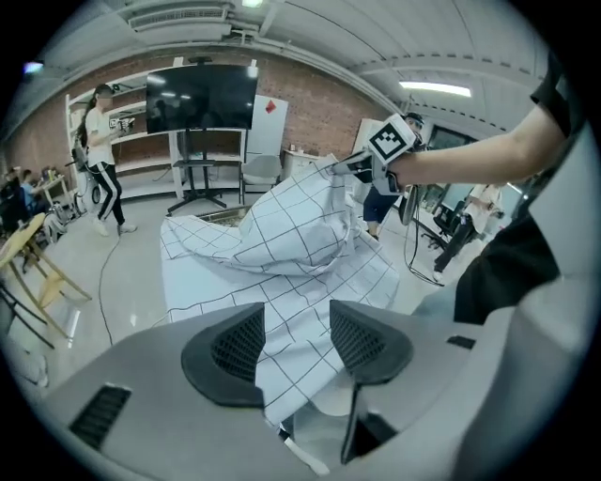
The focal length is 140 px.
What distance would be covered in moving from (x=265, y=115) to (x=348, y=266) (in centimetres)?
224.8

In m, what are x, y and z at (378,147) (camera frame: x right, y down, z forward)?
(0.145, -0.158, 0.213)

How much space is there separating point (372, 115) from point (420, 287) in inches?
154.10

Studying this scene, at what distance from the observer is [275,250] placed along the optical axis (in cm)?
31.0

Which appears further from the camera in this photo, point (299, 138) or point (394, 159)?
point (299, 138)

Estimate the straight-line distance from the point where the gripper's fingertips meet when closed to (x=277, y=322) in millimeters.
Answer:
203

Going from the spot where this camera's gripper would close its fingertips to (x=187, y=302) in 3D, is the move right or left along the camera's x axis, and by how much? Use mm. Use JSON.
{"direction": "left", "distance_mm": 246}

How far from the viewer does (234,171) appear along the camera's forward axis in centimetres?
236.4

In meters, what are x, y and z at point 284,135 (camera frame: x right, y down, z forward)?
(-0.299, -1.924, 2.409)

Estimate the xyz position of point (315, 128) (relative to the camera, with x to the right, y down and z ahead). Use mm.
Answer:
(323, -2209, 2514)

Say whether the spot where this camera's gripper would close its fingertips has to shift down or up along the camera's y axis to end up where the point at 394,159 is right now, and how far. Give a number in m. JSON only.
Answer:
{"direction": "up", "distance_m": 0.200}

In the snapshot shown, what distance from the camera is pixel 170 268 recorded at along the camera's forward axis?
0.283 m

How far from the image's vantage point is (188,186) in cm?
178.2

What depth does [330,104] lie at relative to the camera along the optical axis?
227.5 centimetres

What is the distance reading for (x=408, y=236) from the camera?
2.234 m

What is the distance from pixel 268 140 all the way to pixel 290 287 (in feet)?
7.313

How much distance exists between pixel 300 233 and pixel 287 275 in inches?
4.98

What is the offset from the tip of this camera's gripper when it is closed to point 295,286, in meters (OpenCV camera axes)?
(-0.018, 0.076, 0.231)

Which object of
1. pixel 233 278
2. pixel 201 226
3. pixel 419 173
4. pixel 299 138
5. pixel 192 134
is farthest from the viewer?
pixel 299 138

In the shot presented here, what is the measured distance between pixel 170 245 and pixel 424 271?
2.437 meters

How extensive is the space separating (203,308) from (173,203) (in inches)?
86.74

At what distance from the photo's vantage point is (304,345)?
0.233 meters

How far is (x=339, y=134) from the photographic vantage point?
9.099 feet

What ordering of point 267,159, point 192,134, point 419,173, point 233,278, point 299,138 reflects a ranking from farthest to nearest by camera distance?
point 299,138 > point 192,134 > point 267,159 > point 233,278 > point 419,173

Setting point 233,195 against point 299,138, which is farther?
point 299,138

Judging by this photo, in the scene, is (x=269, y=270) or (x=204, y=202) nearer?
(x=269, y=270)

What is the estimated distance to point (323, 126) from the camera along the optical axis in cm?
254.2
